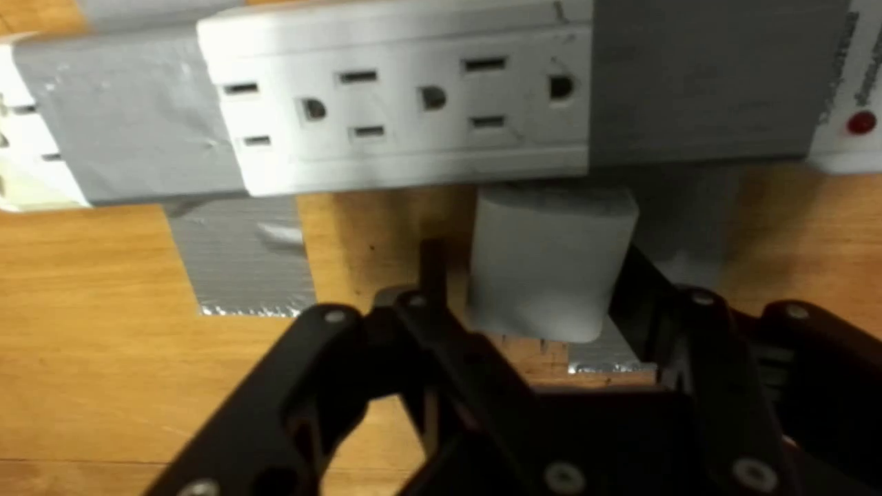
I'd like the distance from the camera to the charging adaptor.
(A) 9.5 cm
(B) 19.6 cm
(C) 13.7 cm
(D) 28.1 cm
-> C
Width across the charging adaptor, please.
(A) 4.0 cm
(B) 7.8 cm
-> A
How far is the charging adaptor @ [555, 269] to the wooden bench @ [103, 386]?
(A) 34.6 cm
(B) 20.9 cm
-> B
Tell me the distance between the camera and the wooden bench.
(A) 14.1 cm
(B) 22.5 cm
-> B
